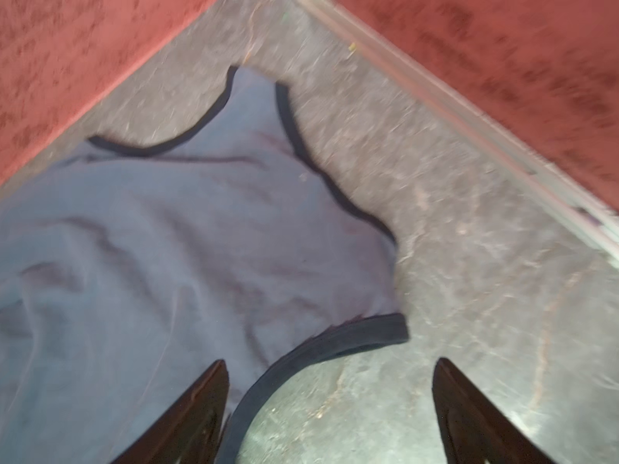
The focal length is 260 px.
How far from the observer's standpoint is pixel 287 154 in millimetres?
292

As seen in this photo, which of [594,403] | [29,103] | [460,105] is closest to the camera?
[594,403]

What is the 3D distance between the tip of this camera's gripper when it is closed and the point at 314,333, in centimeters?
14.6

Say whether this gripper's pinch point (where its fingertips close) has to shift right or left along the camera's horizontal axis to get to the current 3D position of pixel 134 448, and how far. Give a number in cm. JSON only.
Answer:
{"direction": "left", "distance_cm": 4.5}

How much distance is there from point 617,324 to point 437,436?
0.155 meters

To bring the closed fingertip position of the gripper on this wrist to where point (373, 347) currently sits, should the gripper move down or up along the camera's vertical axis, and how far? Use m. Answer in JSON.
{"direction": "down", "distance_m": 0.043}

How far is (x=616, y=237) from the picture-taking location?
0.223 metres

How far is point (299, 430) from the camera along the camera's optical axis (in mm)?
220

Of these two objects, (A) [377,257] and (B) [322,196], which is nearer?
(A) [377,257]

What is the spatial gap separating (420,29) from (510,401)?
35.7 cm

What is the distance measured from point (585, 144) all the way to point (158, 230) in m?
0.438

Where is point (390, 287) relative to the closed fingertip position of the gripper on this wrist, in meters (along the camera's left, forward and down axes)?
(-0.067, 0.133, -0.003)

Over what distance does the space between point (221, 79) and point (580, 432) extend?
0.476m

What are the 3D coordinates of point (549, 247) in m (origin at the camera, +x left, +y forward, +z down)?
(-0.199, 0.202, 0.012)

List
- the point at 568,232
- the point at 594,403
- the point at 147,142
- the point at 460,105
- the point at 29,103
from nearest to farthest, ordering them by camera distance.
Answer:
the point at 594,403
the point at 568,232
the point at 460,105
the point at 147,142
the point at 29,103

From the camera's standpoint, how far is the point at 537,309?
0.195m

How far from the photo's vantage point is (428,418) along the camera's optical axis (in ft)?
0.648

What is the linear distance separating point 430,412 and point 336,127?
0.861ft

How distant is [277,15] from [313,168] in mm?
231

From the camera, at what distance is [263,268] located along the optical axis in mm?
265

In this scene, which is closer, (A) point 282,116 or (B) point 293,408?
(B) point 293,408

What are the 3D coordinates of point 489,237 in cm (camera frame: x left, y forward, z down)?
(-15.7, 21.7, 0.5)

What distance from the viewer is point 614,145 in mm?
198

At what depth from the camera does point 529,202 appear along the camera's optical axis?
0.214m

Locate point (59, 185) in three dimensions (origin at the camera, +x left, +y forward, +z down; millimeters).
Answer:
(335, 375, -60)

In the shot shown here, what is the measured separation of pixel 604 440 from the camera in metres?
0.166

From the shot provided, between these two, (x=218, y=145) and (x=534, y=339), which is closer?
(x=534, y=339)
